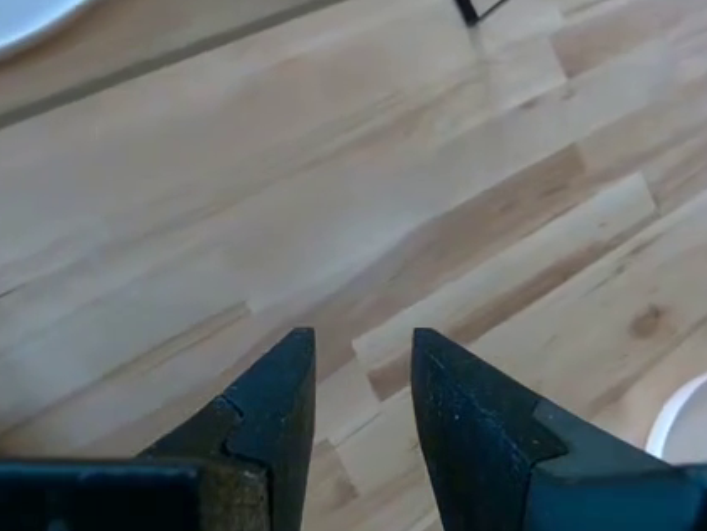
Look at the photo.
Of the point at (336,173) and the point at (309,362), the one with the larger depth is the point at (336,173).
From where the picture was taken, the point at (539,424) is about 6.8cm away.
Between the point at (363,293) and the point at (84,163), the one lying at greater depth is the point at (363,293).
The distance of the point at (539,424) from the point at (336,173) is about 29.5cm.
Relative to the camera, the point at (316,469) sits at a depth of 33.5cm.
Measured point to point, the point at (309,362) and the point at (316,469) are 26.8cm apart.
The range from the camera to the point at (101,328) is 29.5cm.
